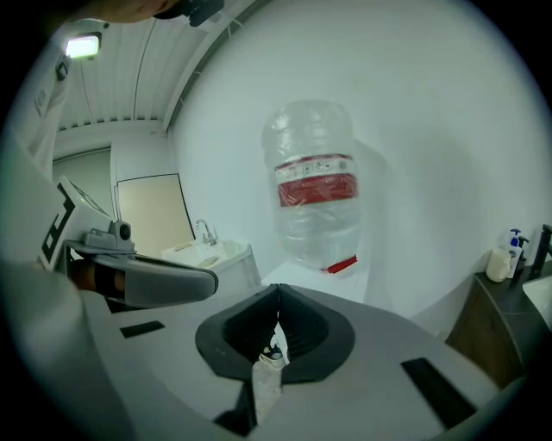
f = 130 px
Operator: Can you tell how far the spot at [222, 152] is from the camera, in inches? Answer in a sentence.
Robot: The estimated depth of the spot at [222, 152] from the camera is 33.6 inches.
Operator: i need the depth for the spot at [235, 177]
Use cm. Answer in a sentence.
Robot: Relative to the camera, the spot at [235, 177] sits at a depth of 80.6 centimeters.
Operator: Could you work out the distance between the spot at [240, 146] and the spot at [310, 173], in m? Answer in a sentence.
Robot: A straight line from the spot at [240, 146] to the spot at [310, 173] would be 0.658 meters long.
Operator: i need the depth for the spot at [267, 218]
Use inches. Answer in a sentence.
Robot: The spot at [267, 218] sits 28.1 inches from the camera.
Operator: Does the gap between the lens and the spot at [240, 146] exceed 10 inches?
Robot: yes
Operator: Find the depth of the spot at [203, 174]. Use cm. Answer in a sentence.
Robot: Measured from the camera, the spot at [203, 174] is 108.9 centimeters away.
